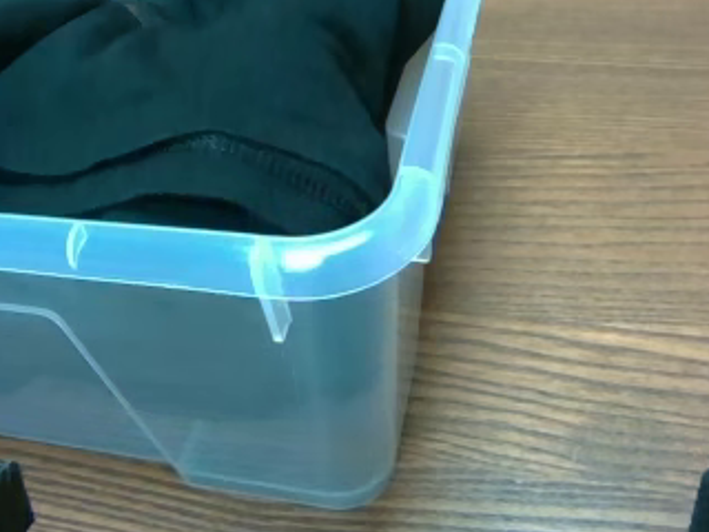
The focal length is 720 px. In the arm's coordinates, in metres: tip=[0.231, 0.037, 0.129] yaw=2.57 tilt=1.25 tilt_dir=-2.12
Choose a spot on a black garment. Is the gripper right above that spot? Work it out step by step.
Black garment: at (134, 45)
Spot straight below the gripper: below the picture
Gap right in the picture: about -0.065 m
Gap up in the picture: about 0.139 m
Picture right, in the arm's axes = (cos(yaw), sin(yaw)) = (cos(2.57), sin(2.57)) = (-0.841, 0.541)
Picture up, in the arm's axes = (-sin(yaw), cos(yaw)) = (-0.541, -0.841)
Move = gap right * picture right + gap up * picture up = -0.065 * (-0.841, 0.541) + 0.139 * (-0.541, -0.841) = (-0.021, -0.152) m
New position = tip + move = (0.231, 0.037) + (-0.021, -0.152) = (0.210, -0.115) m
Length of the move = sqrt((-0.021)^2 + (-0.152)^2) = 0.153 m
Lined up (within 0.02 m)? 0.153 >= 0.02, so no
